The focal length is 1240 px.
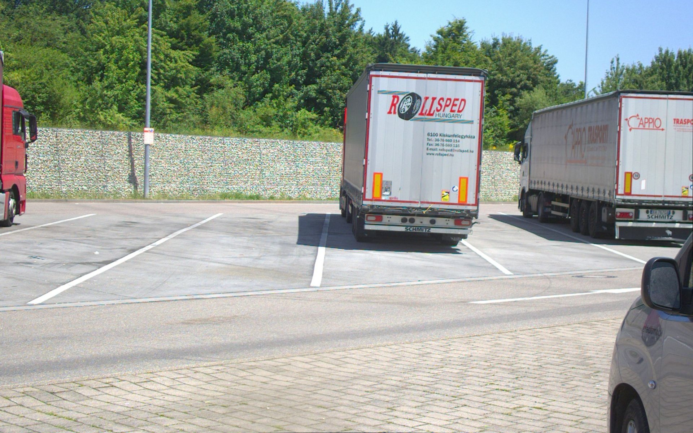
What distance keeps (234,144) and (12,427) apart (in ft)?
148

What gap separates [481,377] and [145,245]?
16973 millimetres

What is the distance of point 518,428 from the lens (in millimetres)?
7360

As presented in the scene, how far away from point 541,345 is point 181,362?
126 inches

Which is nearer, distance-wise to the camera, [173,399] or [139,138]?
[173,399]

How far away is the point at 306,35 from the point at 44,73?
50.3 feet

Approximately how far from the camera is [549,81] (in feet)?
236

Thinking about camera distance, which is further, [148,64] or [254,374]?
[148,64]

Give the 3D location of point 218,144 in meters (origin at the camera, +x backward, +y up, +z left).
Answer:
(-51.26, 2.80, 5.19)

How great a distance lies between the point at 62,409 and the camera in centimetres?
761

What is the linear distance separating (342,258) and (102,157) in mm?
24639

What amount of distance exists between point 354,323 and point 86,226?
59.2 ft

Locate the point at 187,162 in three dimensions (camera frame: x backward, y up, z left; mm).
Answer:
(-49932, 1968, 6319)

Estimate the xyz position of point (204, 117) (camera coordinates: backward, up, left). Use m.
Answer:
(-53.20, 4.06, 6.01)

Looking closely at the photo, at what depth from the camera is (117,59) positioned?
51.3m

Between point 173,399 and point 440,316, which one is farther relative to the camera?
point 440,316

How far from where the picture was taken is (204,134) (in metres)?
50.8

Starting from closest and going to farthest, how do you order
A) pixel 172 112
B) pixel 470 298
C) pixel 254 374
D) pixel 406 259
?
pixel 254 374 < pixel 470 298 < pixel 406 259 < pixel 172 112

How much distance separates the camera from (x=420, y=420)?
7536 millimetres

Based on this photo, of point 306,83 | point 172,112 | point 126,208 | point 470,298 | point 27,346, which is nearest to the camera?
point 27,346

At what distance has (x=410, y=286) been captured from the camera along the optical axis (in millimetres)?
19501

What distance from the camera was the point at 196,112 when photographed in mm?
52218

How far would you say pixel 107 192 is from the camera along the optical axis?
46.8 metres
